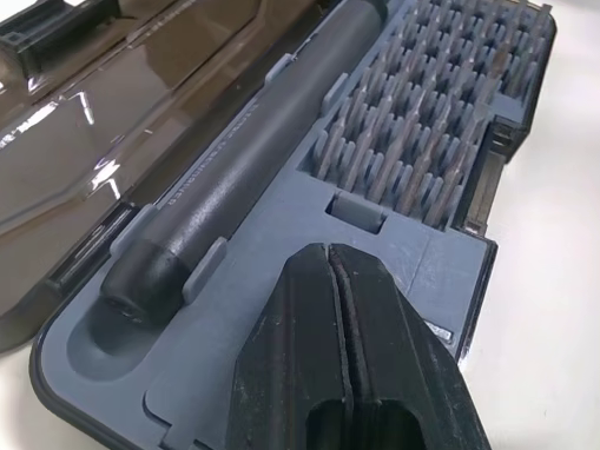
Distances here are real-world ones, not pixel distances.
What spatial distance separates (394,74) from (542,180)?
0.191ft

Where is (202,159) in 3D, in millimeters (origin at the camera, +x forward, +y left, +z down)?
(119, 25, -17)

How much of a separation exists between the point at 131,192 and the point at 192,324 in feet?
0.149

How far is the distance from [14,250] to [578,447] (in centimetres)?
14.2

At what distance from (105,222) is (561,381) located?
11.8 centimetres

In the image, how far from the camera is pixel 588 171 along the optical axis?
155 millimetres

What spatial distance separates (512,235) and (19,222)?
135mm

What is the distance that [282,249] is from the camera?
10.7 centimetres

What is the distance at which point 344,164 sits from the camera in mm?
123

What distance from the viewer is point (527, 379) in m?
0.114

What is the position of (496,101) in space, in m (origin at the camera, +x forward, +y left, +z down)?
(0.144, -0.060, -0.038)

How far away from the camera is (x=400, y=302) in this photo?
0.235ft

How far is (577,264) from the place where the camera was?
0.439 feet

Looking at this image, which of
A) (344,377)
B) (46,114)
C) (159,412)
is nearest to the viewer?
(344,377)

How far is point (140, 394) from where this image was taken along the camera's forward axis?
0.288ft

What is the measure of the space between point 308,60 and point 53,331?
0.334 ft

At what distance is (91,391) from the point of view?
0.087 meters

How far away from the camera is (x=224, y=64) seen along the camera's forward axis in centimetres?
16.6

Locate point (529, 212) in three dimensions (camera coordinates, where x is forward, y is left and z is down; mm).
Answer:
(142, -69, -4)

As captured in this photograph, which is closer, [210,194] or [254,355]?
[254,355]

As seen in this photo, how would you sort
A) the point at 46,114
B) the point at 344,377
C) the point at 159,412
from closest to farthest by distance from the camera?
the point at 344,377 < the point at 159,412 < the point at 46,114

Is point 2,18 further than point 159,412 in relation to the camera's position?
Yes

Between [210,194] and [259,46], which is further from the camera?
[259,46]
